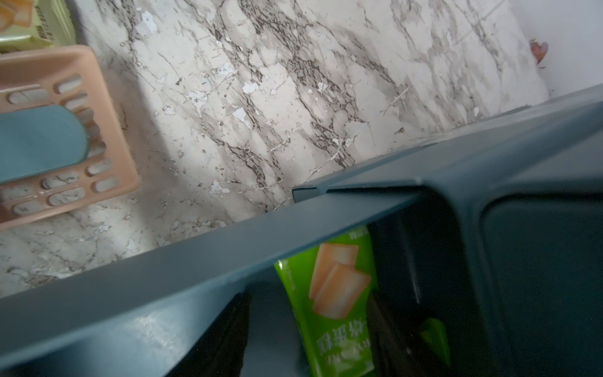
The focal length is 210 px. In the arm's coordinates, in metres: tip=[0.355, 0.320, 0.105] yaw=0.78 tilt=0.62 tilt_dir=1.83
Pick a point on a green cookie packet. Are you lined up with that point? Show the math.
Green cookie packet: pixel (339, 294)
Where the gripper would land, going straight down: (304, 307)
Error right in the image ≈ 0.016 m
Error up in the image ≈ 0.006 m
Image right, in the arm's axes = (cos(yaw), sin(yaw)) = (cos(0.78), sin(0.78)) = (0.711, 0.703)
Image up, in the arm's axes = (-sin(yaw), cos(yaw)) = (-0.703, 0.711)
Move = error right * image right + error up * image up = 0.016 * (0.711, 0.703) + 0.006 * (-0.703, 0.711) = (0.007, 0.016) m
Goal = tip + move = (0.355, 0.320) + (0.007, 0.016) = (0.362, 0.336) m
Length of the move = sqrt(0.007^2 + 0.016^2) = 0.017 m
Lined up (within 0.02 m)? 0.017 < 0.02, so yes
